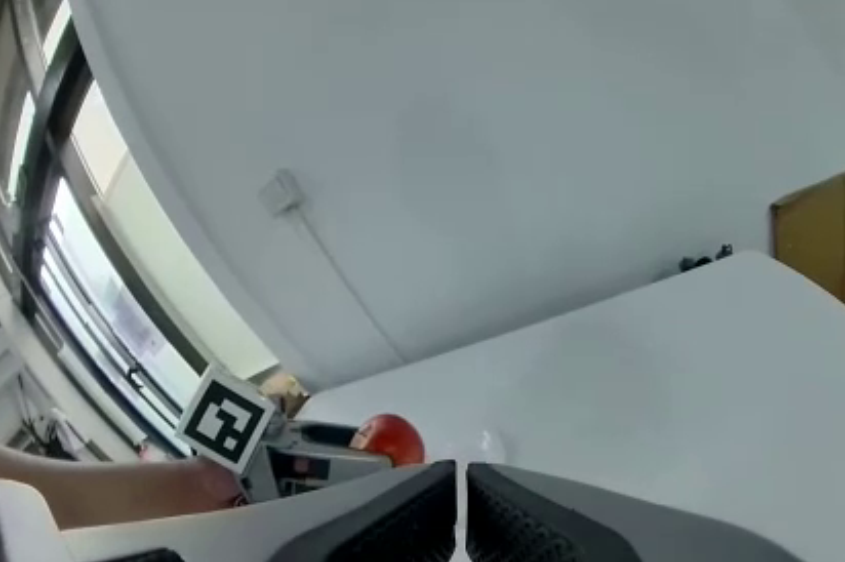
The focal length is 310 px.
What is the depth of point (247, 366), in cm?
130.6
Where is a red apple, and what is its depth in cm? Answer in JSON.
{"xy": [394, 439], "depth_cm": 28.1}
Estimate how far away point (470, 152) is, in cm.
56.4
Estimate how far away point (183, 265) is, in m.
1.054
